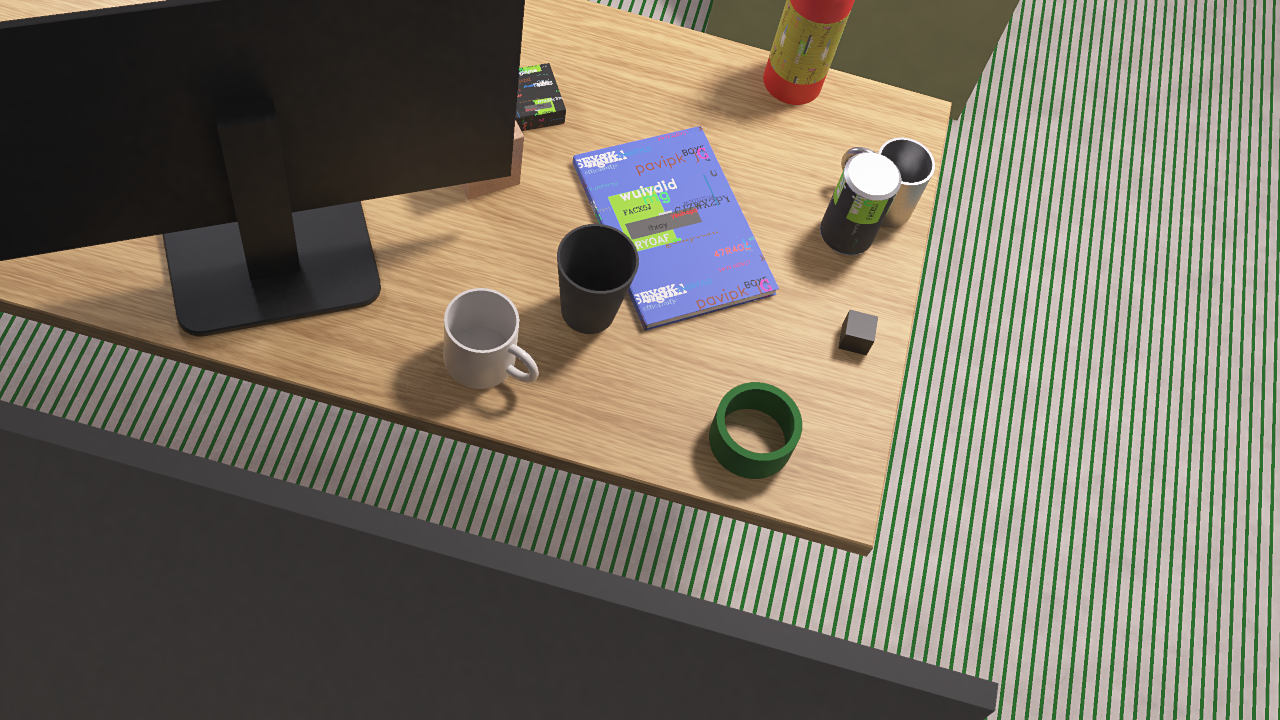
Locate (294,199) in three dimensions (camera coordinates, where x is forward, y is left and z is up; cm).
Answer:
(149.2, 36.4, 16.9)

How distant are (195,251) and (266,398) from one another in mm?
964

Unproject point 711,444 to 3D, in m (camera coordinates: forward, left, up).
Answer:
(1.533, -0.077, -0.091)

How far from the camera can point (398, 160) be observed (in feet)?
4.872

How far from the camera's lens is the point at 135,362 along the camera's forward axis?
8.178 feet

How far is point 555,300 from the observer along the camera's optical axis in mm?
1602

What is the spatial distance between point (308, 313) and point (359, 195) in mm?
142

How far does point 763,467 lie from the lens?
59.11 inches

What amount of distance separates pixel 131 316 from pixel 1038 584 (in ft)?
5.435

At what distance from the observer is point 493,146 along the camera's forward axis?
1512mm

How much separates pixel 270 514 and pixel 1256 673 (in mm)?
2054

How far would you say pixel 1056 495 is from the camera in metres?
2.602

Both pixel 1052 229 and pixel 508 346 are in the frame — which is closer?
pixel 508 346

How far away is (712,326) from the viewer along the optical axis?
1612 millimetres

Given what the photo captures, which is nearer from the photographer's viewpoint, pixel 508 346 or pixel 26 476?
pixel 26 476

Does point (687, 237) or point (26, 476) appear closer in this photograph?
point (26, 476)

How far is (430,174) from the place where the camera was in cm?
152.3
